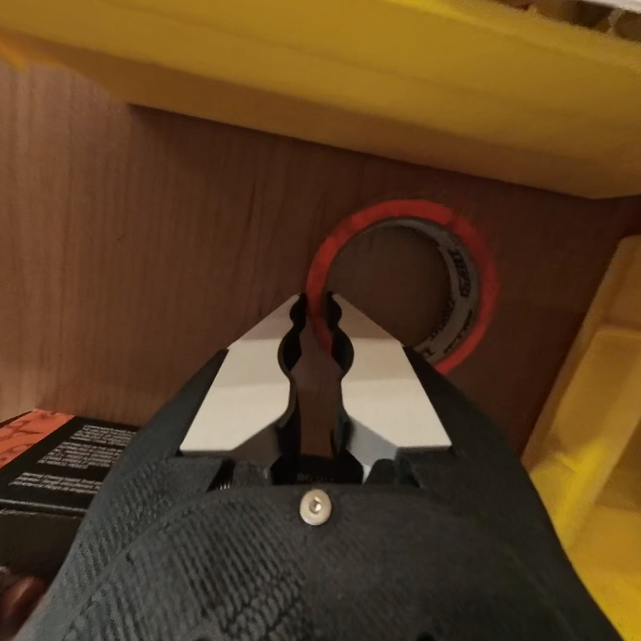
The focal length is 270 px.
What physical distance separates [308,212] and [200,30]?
0.086 m

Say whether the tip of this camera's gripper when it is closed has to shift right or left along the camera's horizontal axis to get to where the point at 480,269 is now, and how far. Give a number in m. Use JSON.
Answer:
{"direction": "right", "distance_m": 0.082}

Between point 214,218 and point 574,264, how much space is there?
0.711 ft

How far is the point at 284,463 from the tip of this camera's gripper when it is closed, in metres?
0.102

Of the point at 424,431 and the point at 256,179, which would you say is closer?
the point at 424,431

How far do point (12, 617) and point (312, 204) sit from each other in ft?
0.766

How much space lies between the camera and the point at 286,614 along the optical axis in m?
0.039

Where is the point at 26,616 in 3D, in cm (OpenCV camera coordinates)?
(-12.8, 12.9, 11.7)

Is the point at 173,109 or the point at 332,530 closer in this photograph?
the point at 332,530

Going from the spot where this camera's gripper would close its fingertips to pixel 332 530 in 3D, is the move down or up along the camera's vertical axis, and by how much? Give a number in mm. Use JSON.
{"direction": "down", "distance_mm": 50}

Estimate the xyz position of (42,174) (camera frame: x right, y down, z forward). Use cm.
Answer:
(-13.8, -7.3, 13.4)

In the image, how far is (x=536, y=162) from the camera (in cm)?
11.4

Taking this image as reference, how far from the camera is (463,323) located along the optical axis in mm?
148

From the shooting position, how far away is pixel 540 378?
0.598ft

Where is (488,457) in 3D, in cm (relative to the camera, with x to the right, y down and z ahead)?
(3.9, 3.2, 6.2)

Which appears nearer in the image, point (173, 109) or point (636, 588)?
point (173, 109)

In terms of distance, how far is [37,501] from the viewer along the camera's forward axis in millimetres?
110

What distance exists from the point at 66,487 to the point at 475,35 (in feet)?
0.669

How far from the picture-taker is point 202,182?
140 mm

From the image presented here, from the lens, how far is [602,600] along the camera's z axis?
13.9 cm

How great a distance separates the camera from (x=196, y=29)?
66mm

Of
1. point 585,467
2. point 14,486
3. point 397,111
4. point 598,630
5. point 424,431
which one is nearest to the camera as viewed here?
point 598,630

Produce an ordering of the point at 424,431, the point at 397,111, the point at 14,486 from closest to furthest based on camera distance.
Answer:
the point at 424,431, the point at 397,111, the point at 14,486

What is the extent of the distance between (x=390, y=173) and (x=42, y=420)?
0.778 ft

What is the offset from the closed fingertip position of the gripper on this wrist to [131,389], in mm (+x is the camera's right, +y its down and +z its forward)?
(-112, 55, 8)

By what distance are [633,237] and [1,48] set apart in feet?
0.996

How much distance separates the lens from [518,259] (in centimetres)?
16.3
